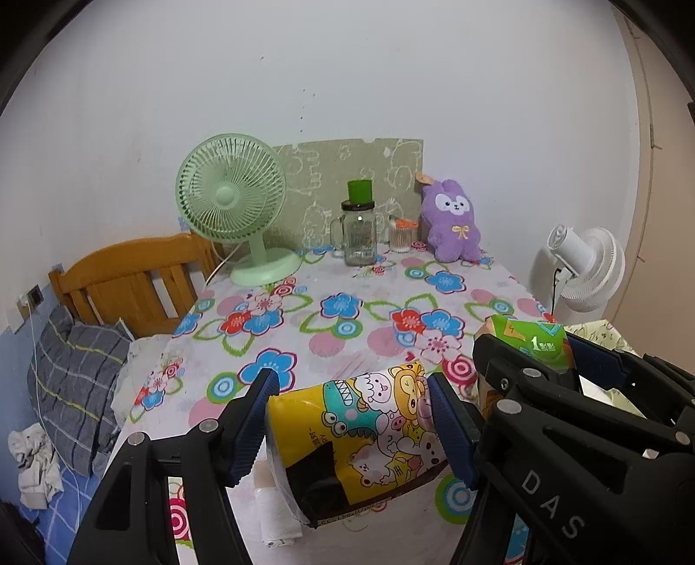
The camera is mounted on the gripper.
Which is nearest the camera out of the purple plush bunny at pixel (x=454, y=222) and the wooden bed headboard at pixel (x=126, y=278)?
the purple plush bunny
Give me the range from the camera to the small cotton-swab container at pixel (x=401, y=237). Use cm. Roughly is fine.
63 centimetres
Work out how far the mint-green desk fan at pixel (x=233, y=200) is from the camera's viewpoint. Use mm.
409 millimetres
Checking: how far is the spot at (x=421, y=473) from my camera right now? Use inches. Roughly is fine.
4 inches
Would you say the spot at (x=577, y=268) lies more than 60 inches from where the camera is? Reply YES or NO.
NO
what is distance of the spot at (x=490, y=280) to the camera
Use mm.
511 millimetres
